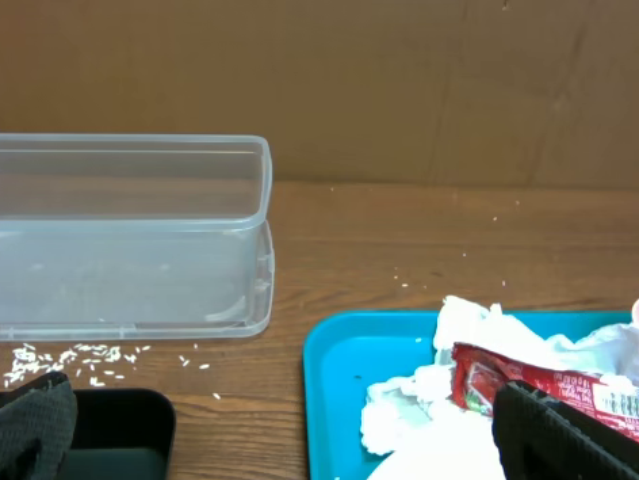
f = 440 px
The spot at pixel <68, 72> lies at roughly 20.8 inches from the camera.
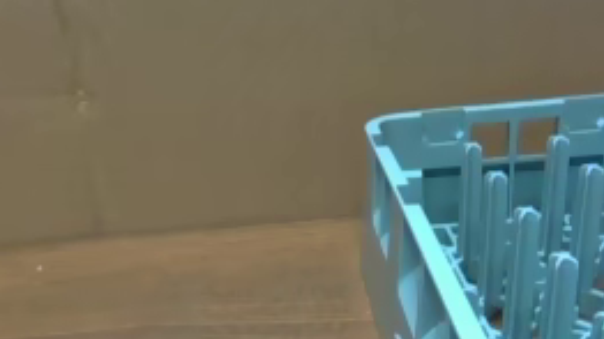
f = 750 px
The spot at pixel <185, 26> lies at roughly 22.8 inches from the camera.
